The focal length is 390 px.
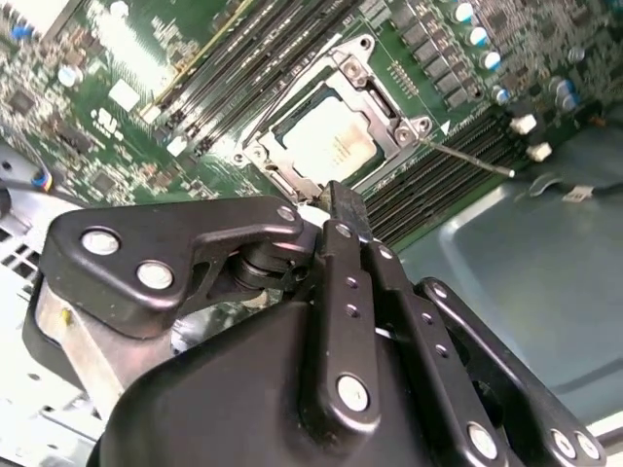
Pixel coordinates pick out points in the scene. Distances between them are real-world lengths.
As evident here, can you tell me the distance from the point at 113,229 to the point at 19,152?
0.688 feet

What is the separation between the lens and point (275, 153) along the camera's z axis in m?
0.221

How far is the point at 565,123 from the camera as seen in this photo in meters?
0.220

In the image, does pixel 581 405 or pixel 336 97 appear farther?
pixel 336 97

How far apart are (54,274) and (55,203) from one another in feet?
0.761

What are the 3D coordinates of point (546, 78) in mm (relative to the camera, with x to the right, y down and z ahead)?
(129, -83, 208)

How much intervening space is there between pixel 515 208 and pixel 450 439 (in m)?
0.195

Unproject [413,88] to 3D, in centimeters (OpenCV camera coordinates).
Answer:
(5.6, -7.8, 20.9)

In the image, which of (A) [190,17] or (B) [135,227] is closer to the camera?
(B) [135,227]

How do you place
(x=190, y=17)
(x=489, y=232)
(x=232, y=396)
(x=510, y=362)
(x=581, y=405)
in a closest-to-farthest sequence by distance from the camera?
1. (x=232, y=396)
2. (x=510, y=362)
3. (x=581, y=405)
4. (x=190, y=17)
5. (x=489, y=232)

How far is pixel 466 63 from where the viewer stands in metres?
0.204

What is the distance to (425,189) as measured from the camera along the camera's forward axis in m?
0.239

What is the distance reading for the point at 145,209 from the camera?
83mm

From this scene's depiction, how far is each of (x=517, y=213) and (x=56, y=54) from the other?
26.6cm

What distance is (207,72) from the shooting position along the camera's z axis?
20.1 cm

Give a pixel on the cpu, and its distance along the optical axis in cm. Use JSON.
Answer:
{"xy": [326, 137], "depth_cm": 21.5}

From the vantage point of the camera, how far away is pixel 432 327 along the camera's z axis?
91mm

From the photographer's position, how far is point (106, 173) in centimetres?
23.4
